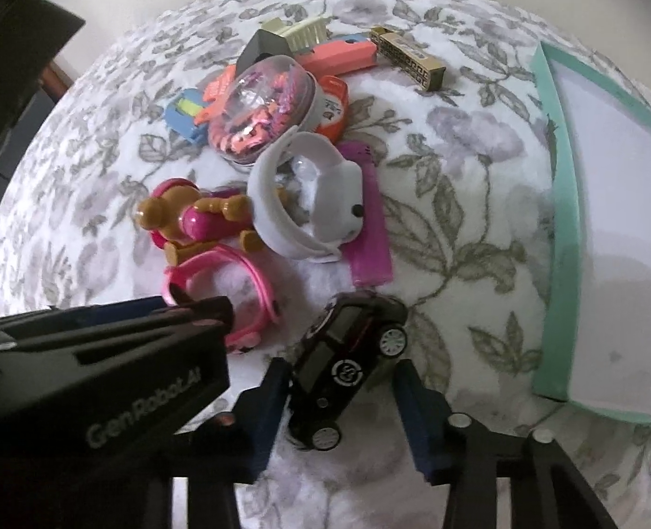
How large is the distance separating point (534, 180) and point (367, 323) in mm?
140

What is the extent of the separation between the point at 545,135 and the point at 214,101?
0.234 m

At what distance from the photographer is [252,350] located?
134mm

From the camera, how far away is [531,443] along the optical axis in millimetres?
55

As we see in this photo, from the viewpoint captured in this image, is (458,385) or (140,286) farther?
(140,286)

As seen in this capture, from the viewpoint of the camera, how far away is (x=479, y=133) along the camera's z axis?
15.3 centimetres

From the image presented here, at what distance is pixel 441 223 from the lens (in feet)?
0.455

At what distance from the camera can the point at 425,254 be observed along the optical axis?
13.5 centimetres

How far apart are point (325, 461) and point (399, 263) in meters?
0.101

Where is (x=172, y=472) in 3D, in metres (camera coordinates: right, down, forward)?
(-0.041, 0.053, 0.053)

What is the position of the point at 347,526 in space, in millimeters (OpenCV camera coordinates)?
(9, 128, 98)

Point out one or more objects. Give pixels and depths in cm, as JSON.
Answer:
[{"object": "toy car", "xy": [348, 362], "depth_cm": 9.7}]

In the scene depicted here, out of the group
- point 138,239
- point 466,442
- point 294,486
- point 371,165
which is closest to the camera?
point 466,442

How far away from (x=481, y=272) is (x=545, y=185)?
8.0 centimetres

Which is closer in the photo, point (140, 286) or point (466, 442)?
point (466, 442)

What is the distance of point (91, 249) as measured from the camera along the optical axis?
178 mm

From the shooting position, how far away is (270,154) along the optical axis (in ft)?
0.372

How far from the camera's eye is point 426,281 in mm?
131
